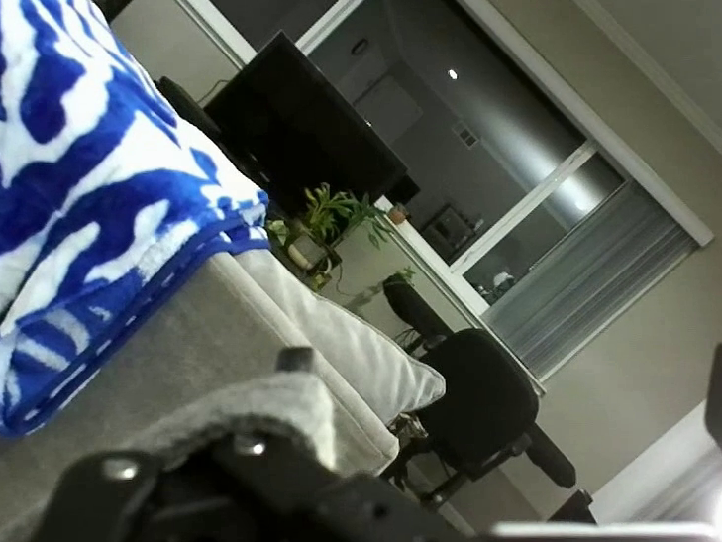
**What's the depth to the surface at (324,274)?
A) 47 feet B) 23 feet C) 12 feet**
C

**How much more remote from the camera is the surface at (521,496) than the surface at (7,384)?
A) 16 feet B) 10 feet**
B

**Looking at this photo, what's the depth of the surface at (491,326)?
A) 23 feet B) 43 feet C) 13 feet D) 77 feet**
C

**How far from the camera would you say the surface at (502,154) is?
A) 27 feet B) 3 feet C) 13 feet D) 7 feet**
C

**Range to the surface at (519,509)?
A) 41 feet B) 12 feet C) 75 feet D) 23 feet**
B

**What's the depth of the surface at (608,378) in this frame?
A) 56 feet B) 12 feet C) 6 feet D) 26 feet**
B

**Tell me how far it is between the surface at (491,326) and the surface at (7,384).
A) 5 feet B) 11 feet C) 3 feet D) 7 feet**
B

